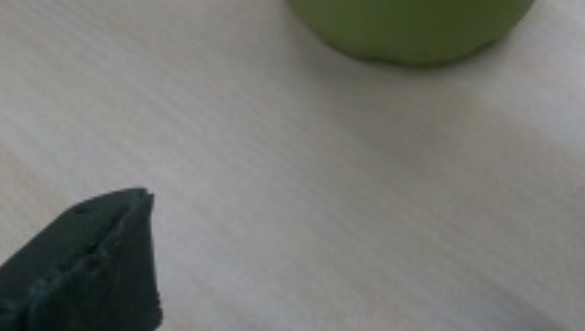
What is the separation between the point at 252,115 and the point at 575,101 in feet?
0.252

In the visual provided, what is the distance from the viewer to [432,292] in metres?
0.119

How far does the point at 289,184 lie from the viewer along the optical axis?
0.135m

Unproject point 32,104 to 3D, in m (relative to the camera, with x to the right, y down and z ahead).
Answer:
(-0.062, -0.015, 0.153)

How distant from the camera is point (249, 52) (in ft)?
0.519

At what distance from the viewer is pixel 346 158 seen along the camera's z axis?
5.45 inches

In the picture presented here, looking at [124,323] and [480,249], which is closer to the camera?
[124,323]

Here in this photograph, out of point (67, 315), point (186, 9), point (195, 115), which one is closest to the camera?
point (67, 315)

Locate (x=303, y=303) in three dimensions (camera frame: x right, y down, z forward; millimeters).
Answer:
(2, 27, 120)

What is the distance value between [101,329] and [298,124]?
78mm

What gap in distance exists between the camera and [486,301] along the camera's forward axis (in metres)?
0.118

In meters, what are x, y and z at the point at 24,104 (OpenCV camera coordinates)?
(-0.064, -0.015, 0.153)

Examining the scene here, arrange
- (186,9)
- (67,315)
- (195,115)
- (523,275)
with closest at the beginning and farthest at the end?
(67,315), (523,275), (195,115), (186,9)

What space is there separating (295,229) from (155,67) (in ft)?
0.192

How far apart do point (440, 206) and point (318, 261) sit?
1.13 inches

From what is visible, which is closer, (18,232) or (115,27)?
(18,232)

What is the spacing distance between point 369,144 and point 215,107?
38 mm

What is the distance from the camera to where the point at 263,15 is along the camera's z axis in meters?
0.166

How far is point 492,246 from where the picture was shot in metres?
0.124

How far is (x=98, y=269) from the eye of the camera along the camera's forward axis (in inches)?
3.02

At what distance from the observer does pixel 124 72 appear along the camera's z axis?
15.7 cm

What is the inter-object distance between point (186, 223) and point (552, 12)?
4.32 inches

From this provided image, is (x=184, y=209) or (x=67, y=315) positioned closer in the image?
(x=67, y=315)
